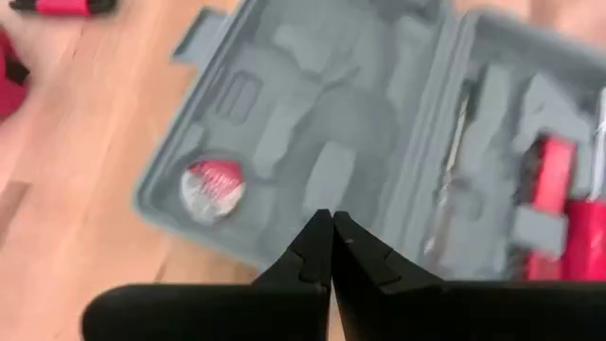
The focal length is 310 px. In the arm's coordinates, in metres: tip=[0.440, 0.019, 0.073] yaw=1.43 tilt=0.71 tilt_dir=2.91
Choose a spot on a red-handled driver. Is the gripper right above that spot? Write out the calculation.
Red-handled driver: at (583, 260)
Where the gripper would land: (316, 248)
Offset right in the image: about 0.146 m
Offset up in the image: about -0.007 m
Image right, in the arm's axes = (cos(yaw), sin(yaw)) = (cos(1.43), sin(1.43)) = (0.140, 0.990)
Image up, in the arm's axes = (-sin(yaw), cos(yaw)) = (-0.990, 0.140)
Move = offset right * image right + offset up * image up = 0.146 * (0.140, 0.990) + (-0.007) * (-0.990, 0.140) = (0.027, 0.144) m
Target = tip + move = (0.440, 0.019) + (0.027, 0.144) = (0.467, 0.163) m
Distance to move = sqrt(0.027^2 + 0.144^2) = 0.147 m
Lined up (within 0.02 m)? 0.147 >= 0.02, so no
